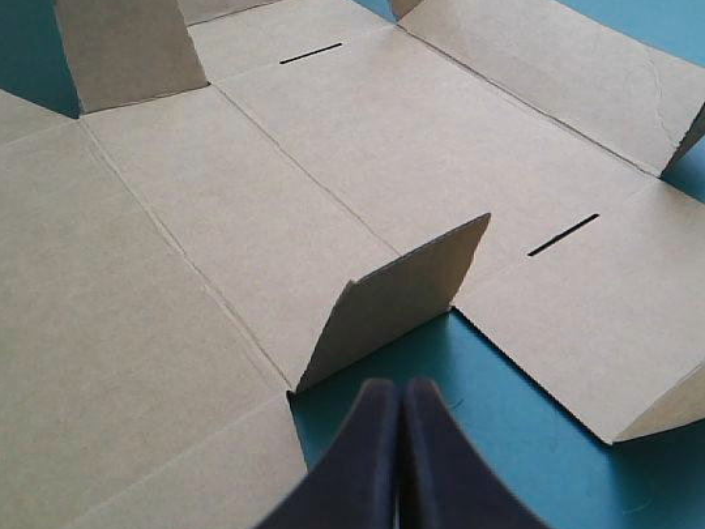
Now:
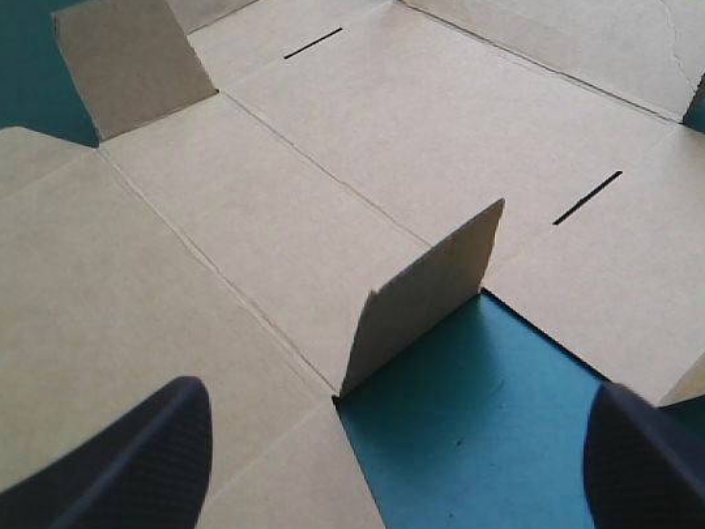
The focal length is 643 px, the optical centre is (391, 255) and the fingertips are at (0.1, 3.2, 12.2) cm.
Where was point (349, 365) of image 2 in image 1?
[311, 359]
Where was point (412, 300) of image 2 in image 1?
[385, 300]
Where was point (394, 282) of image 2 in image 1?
[373, 276]
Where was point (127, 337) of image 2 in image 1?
[79, 306]
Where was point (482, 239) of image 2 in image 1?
[462, 251]
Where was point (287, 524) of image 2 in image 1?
[221, 514]
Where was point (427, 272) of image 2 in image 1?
[405, 274]
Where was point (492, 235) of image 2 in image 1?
[473, 250]
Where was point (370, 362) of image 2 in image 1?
[332, 360]
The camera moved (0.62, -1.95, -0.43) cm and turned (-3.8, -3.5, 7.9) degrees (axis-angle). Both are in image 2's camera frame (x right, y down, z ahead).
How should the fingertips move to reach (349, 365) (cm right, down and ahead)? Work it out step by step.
Same point in image 1: (311, 359)
Lens distortion: small
With the camera's turn undone = (311, 359) rotated by (3.8, 3.5, -7.9) degrees = (363, 322)
Parallax in y = 322 - 365 = -43 px
Pixels from centre = 322 - 255 = 67 px
Depth = (focal length · move down - pixels from centre · move ahead) / parallax = (643 · (-1.95) - 67 · (-0.43)) / (-43) = (-1253.85 - (-28.81)) / (-43) = -1225.04 / (-43) = 28.5 cm
Right of the camera = (x - centre x) · depth / focal length = (349 - 391) · 28.5 / 643 = -1.9 cm
Down from the camera = (y - centre y) · depth / focal length = (365 - 255) · 28.5 / 643 = 4.9 cm
From the fingertips = (right, down, depth) - fingertips = (-1.9, 4.9, 28.5) - (0.1, 3.2, 12.2) = (-2.0, 1.7, 16.3) cm
Between the fingers? no
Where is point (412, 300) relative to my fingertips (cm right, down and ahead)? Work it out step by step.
Same point in image 1: (385, 300)
Lens distortion: small
With the camera's turn undone = (385, 300) rotated by (3.8, 3.5, -7.9) degrees = (427, 255)
Parallax in y = 255 - 300 = -45 px
Pixels from centre = 255 - 255 = 0 px
Depth = (focal length · move down - pixels from centre · move ahead) / parallax = (643 · (-1.95) - 0 · (-0.43)) / (-45) = (-1253.85 - 0) / (-45) = -1253.85 / (-45) = 27.9 cm
Right of the camera = (x - centre x) · depth / focal length = (412 - 391) · 27.9 / 643 = 0.9 cm
Down from the camera = (y - centre y) · depth / focal length = (300 - 255) · 27.9 / 643 = 2.0 cm
From the fingertips = (right, down, depth) - fingertips = (0.9, 2.0, 27.9) - (0.1, 3.2, 12.2) = (0.8, -1.2, 15.7) cm
Between the fingers? no
